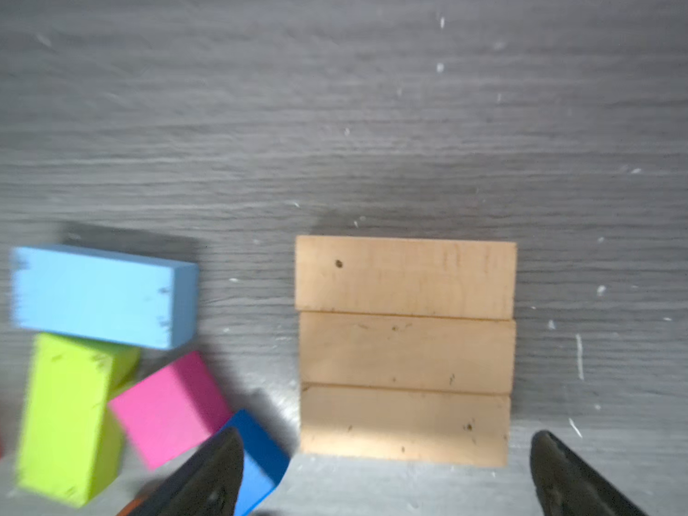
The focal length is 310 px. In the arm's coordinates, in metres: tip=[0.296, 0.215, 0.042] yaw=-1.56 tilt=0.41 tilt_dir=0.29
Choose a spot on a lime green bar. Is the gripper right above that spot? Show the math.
Lime green bar: pixel (72, 434)
Where the gripper would land: (392, 414)
Error right in the image ≈ -0.126 m
Error up in the image ≈ -0.013 m
Image right, in the arm's axes = (cos(yaw), sin(yaw)) = (cos(-1.56), sin(-1.56)) = (0.011, -1.000)
Image up, in the arm's axes = (-sin(yaw), cos(yaw)) = (1.000, 0.011)
Move = error right × image right + error up × image up = -0.126 × (0.011, -1.000) + (-0.013) × (1.000, 0.011) = (-0.014, 0.126) m
New position = tip + move = (0.296, 0.215) + (-0.014, 0.126) = (0.282, 0.341) m
Distance to move = √((-0.014)² + 0.126²) = 0.127 m
Lined up (within 0.02 m)? 0.127 ≥ 0.02, so no
